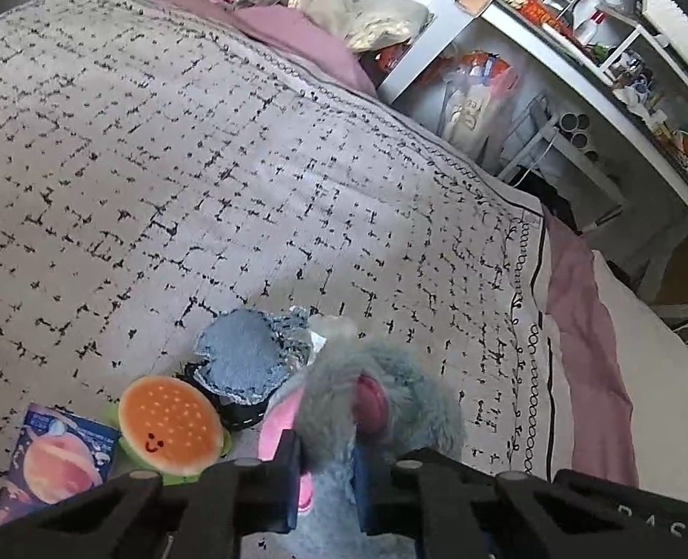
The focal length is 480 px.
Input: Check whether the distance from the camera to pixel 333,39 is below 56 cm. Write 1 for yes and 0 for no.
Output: 0
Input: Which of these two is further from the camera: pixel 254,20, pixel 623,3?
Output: pixel 623,3
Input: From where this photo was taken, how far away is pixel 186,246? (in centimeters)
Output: 32.7
